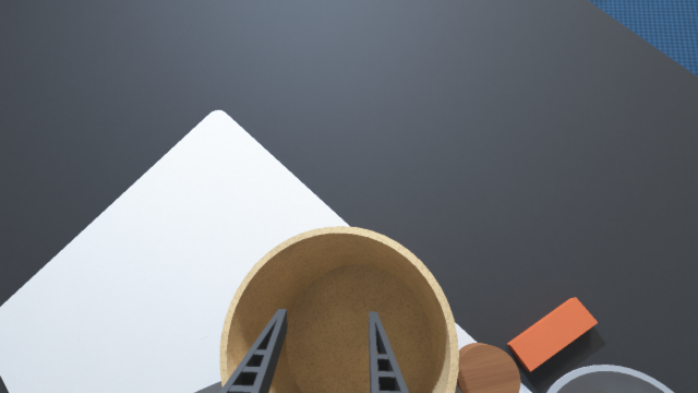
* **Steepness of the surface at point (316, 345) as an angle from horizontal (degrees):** 0
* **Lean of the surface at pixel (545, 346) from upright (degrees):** 90
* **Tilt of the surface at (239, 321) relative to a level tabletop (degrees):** 90
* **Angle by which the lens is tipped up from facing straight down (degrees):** 21
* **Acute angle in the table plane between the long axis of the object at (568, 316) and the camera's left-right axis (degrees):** 33
